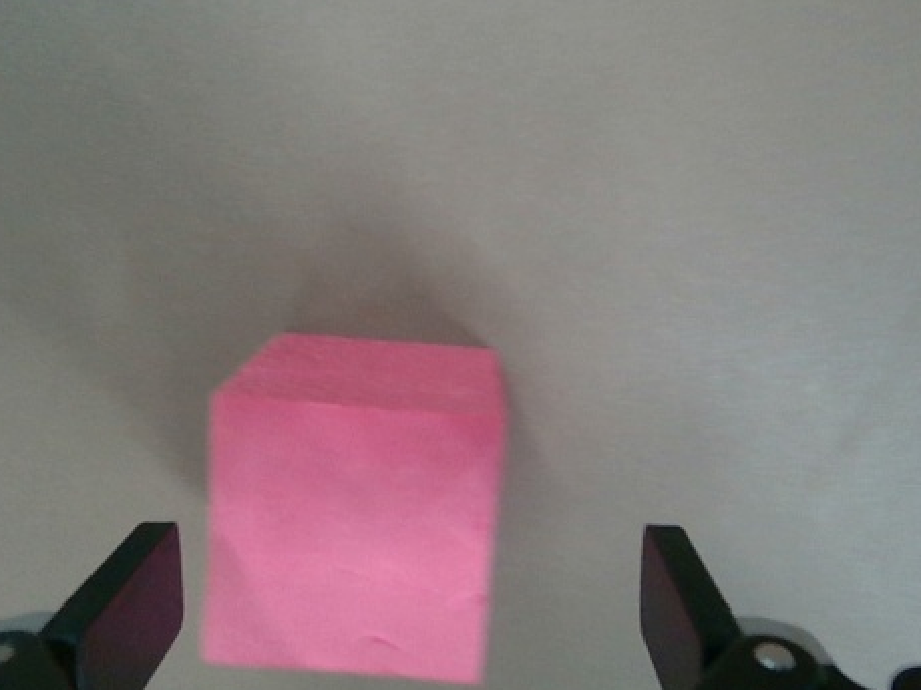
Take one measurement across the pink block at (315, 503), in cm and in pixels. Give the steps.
True span ≈ 5.8 cm
Edges: (209, 495), (496, 517)
Span in pixels = √((496 - 209)² + (517 - 495)²) = 288 px
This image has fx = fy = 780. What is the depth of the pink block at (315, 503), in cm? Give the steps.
Distance from the camera = focal length · true span / span in pixels = 780 · 5.8 / 288 = 15.7 cm
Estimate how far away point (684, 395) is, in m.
0.214
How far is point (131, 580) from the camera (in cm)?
12.8
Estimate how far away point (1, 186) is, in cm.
20.6
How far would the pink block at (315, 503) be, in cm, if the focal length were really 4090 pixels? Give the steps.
Distance from the camera = focal length · true span / span in pixels = 4090 · 5.8 / 288 = 82.4 cm
